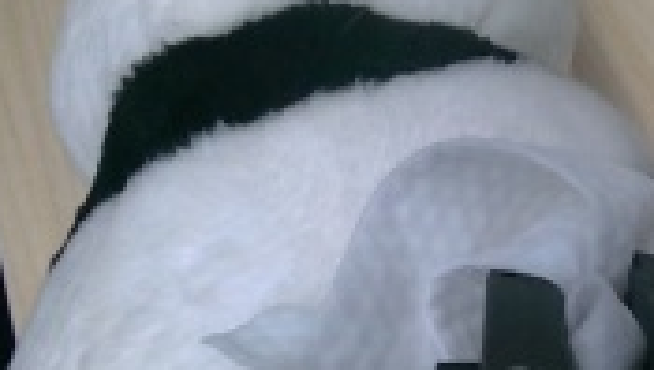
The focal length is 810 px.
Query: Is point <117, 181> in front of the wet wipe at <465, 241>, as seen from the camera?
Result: no
